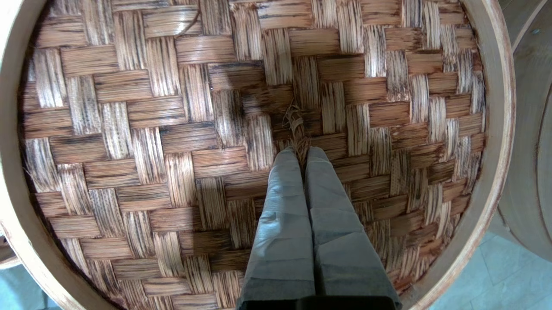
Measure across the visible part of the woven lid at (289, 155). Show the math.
Real size ≈ 25.0 cm
Opposite edges: (24, 155), (480, 155)
Size in pixels = 480 - 24 = 456 px
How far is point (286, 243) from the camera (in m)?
0.073
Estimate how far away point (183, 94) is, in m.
0.129
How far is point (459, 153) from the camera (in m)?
0.168
